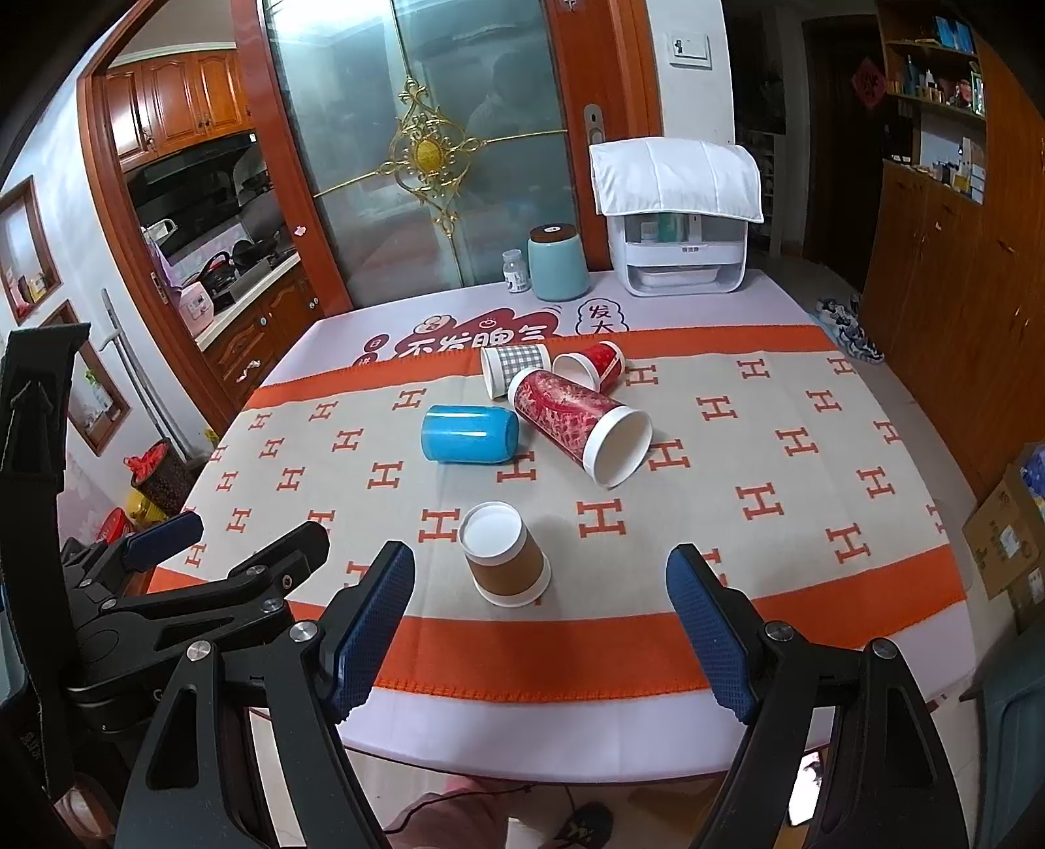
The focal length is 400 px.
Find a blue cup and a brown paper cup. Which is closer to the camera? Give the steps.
Blue cup: at (455, 434), depth ≈ 47.5 cm
Brown paper cup: at (509, 567), depth ≈ 33.3 cm
Depths: 33.3 < 47.5
Closer to the camera: brown paper cup
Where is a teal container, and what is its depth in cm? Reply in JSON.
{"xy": [556, 263], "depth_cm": 73.0}
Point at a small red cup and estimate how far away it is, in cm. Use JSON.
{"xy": [596, 366], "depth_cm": 52.1}
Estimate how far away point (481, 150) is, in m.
0.718
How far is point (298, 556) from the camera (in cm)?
13.5
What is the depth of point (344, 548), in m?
0.447
